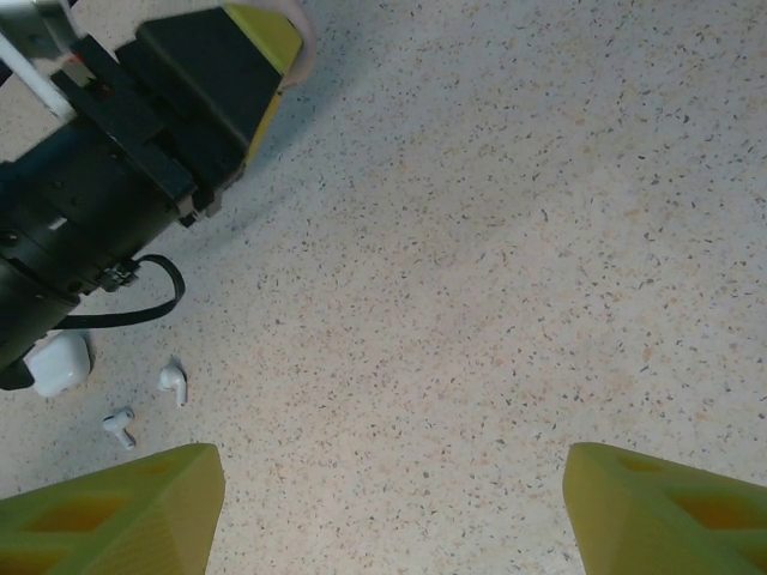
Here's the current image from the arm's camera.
the white charging case at pixel <58, 363> side relative to gripper (left/right):
Left
fingertip plane to the white charging case at pixel <58, 363>:
0.26 m
